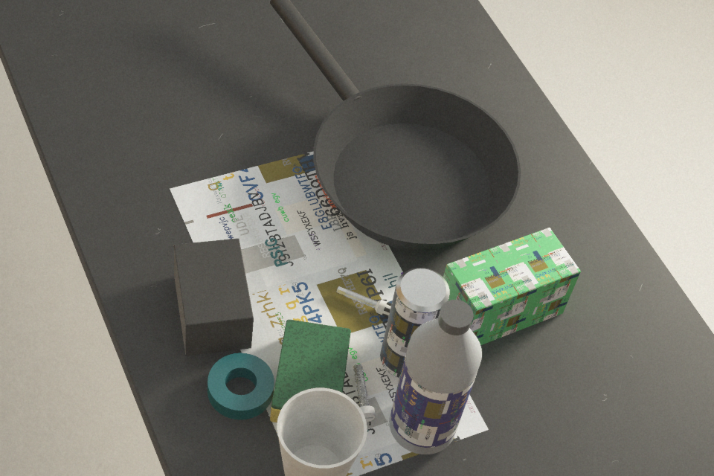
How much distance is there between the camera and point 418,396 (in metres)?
1.19

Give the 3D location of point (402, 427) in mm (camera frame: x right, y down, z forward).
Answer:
(45, 187, 1249)

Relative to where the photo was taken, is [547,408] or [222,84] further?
[222,84]

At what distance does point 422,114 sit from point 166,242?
1.166 ft

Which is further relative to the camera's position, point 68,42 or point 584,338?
point 68,42

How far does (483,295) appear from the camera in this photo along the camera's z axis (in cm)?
129.7

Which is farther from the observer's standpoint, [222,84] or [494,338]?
[222,84]

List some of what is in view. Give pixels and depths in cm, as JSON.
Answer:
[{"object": "bolt", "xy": [363, 393], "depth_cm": 129.0}]

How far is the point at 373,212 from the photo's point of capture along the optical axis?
144.6 cm

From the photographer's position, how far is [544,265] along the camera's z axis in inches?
52.32

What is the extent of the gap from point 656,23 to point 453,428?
1.64m

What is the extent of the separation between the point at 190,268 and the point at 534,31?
1.48 meters

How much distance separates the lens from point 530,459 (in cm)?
128.2

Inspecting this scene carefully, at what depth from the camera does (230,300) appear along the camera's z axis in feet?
4.22

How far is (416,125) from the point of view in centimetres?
153.5

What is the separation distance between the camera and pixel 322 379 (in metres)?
1.27

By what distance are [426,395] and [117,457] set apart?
882 mm

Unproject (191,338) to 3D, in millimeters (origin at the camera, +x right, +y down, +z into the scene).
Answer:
(-168, 102, 1285)
